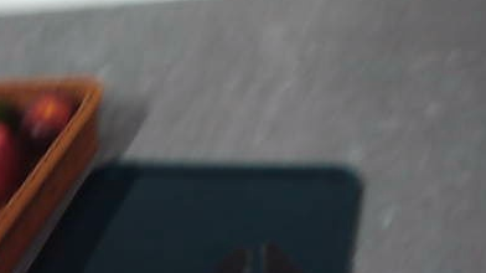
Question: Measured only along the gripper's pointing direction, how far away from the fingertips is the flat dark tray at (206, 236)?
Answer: Roughly 29.5 cm.

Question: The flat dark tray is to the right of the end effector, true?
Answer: No.

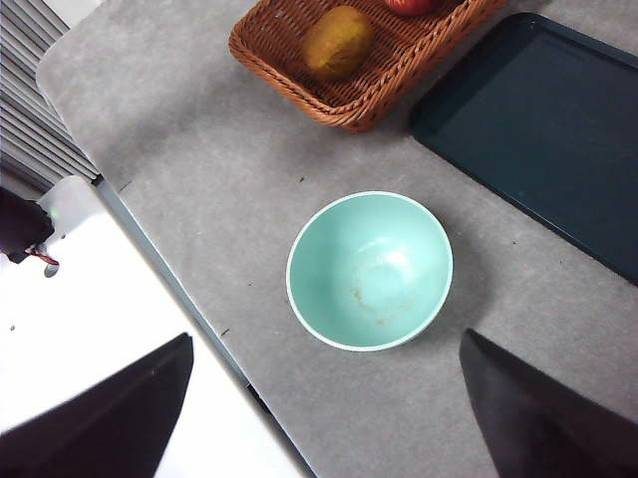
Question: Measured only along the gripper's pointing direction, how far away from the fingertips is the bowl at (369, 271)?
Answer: Roughly 23.0 cm.

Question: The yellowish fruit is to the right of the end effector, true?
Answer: Yes.

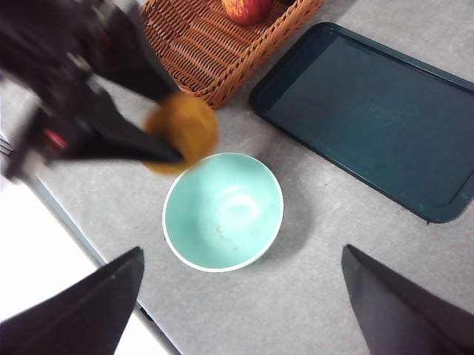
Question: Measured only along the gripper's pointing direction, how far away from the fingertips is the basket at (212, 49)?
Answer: Roughly 40.0 cm.

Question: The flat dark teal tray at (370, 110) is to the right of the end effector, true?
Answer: Yes.

